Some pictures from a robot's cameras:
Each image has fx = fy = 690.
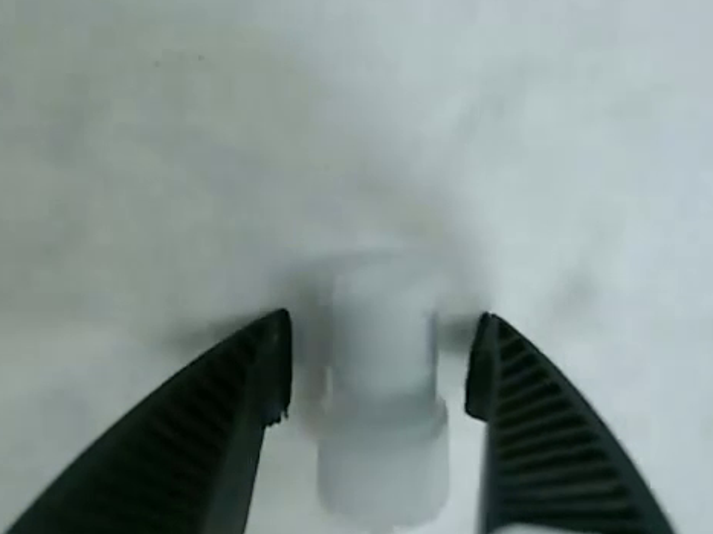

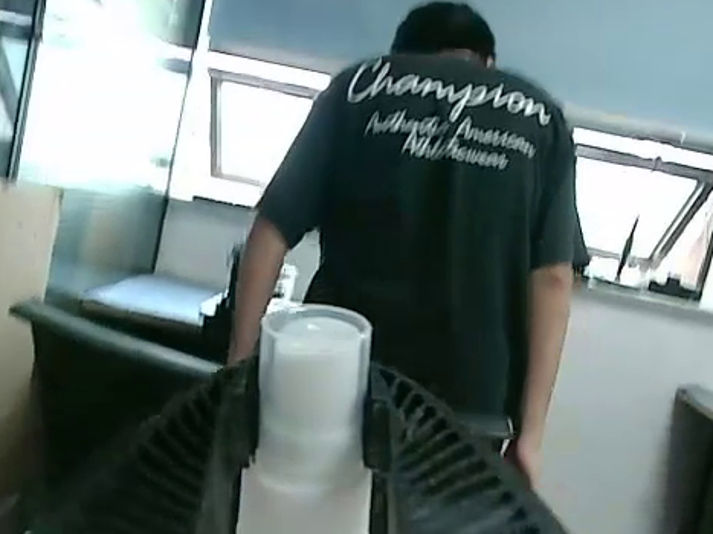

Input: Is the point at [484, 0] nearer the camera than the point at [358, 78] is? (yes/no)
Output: No
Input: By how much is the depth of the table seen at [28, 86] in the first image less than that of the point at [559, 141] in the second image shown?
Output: 36.4 inches
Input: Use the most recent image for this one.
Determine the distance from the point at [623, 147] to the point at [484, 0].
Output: About 24.1 inches
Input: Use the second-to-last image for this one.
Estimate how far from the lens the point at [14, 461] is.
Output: About 5.7 inches
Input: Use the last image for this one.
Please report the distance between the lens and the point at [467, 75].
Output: About 40.0 inches
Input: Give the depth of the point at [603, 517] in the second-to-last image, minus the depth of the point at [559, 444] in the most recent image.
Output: -81.3 inches
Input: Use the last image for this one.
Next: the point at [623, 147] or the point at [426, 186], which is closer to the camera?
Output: The point at [426, 186]
